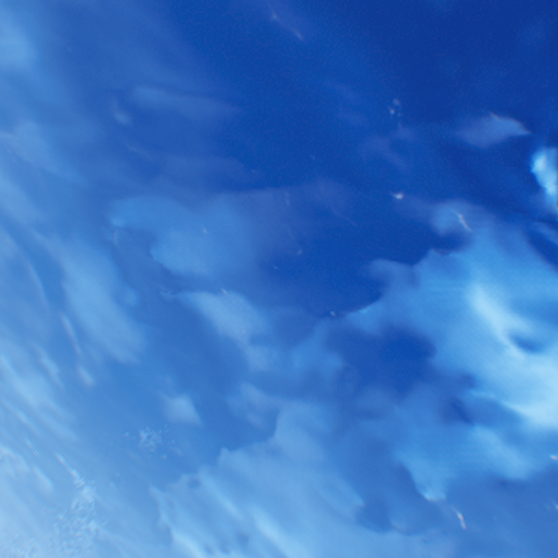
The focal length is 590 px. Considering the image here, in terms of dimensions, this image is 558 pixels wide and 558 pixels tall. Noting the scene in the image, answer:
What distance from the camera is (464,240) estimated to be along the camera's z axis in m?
8.21

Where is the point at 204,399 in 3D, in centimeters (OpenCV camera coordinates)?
(-174, 274, 1394)

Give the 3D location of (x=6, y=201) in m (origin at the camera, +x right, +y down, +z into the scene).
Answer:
(-6.33, -1.84, 13.49)

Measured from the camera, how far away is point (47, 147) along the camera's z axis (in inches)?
458

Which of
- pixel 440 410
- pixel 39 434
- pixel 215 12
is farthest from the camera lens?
pixel 39 434

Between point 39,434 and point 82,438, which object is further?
point 39,434

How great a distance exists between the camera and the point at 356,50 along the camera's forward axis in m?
7.40

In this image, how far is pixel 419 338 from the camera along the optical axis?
963 cm

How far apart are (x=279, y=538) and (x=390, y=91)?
12.4m

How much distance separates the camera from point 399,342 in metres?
9.89

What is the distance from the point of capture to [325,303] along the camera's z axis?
1023cm

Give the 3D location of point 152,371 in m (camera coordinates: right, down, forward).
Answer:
(-3.06, 2.18, 14.43)

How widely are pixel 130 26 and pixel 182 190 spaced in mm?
2830

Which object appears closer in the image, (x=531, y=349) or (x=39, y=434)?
(x=531, y=349)

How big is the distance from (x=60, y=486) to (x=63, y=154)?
15.5m

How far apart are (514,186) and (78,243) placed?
923 centimetres

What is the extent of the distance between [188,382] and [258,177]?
6.31m

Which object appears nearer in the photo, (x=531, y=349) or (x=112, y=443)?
(x=531, y=349)

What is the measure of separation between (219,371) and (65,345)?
5380mm

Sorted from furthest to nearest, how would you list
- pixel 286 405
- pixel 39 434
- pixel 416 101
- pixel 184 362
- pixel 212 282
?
pixel 39 434
pixel 184 362
pixel 286 405
pixel 212 282
pixel 416 101

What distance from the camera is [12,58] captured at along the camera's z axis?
35.0 feet

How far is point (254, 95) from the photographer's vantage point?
8.53m

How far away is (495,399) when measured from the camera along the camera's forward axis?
31.4 ft
